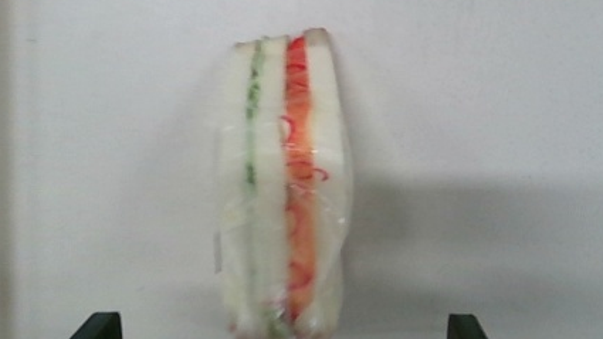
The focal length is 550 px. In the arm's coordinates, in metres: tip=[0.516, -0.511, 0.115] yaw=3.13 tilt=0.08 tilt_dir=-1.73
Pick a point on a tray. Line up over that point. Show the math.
Tray: pixel (558, 115)
Spot straight below the gripper: (294, 287)
Offset right in the picture ≈ 0.129 m
Offset up in the picture ≈ 0.056 m
Picture right, in the arm's axes = (cos(yaw), sin(yaw)) = (cos(3.13), sin(3.13)) = (-1.000, 0.012)
Picture up, in the arm's axes = (-sin(yaw), cos(yaw)) = (-0.012, -1.000)
Move = offset right · picture right + offset up · picture up = 0.129 · (-1.000, 0.012) + 0.056 · (-0.012, -1.000) = (-0.130, -0.054) m
Goal = tip + move = (0.516, -0.511) + (-0.130, -0.054) = (0.386, -0.565) m
Length of the move = √((-0.130)² + (-0.054)²) = 0.141 m
Lined up before the move (within 0.02 m)? 0.141 ≥ 0.02, so no
